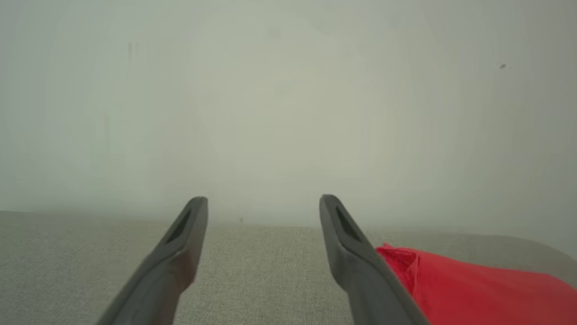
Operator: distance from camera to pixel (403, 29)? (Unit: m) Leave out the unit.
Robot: 0.405
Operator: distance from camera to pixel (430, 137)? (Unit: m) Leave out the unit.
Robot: 0.466
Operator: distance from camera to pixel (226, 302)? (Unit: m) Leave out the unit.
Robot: 0.234
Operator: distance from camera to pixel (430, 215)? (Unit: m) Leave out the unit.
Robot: 0.520
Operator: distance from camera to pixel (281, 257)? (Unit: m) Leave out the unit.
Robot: 0.287
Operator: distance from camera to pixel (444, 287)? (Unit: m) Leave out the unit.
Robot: 0.245
